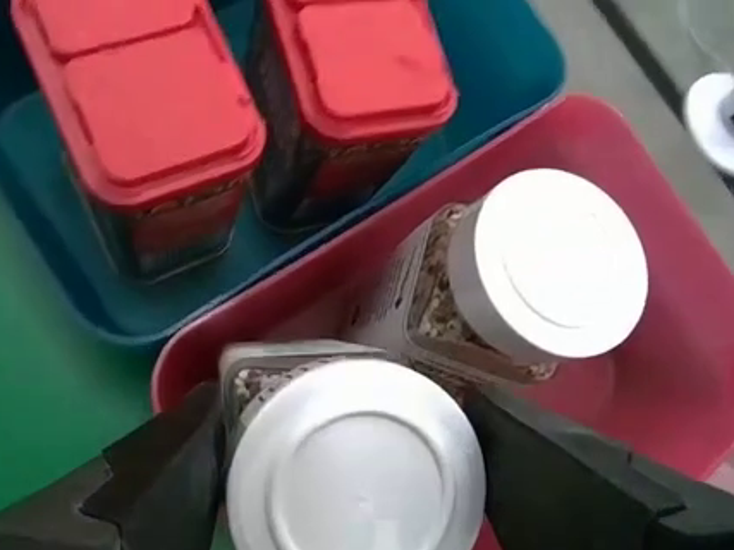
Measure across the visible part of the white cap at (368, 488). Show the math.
True size ≈ 4.2 cm
Edges: (227, 488), (483, 488)
Apparent size = 483 - 227 = 256 px
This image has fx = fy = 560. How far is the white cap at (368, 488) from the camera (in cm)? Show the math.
Distance = focal length × true size / apparent size = 560 × 4.2 / 256 = 9.2 cm
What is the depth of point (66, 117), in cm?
13.5
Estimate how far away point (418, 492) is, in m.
0.09
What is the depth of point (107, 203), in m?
0.13
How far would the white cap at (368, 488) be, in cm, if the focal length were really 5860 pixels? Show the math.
Distance = focal length × true size / apparent size = 5860 × 4.2 / 256 = 96.1 cm
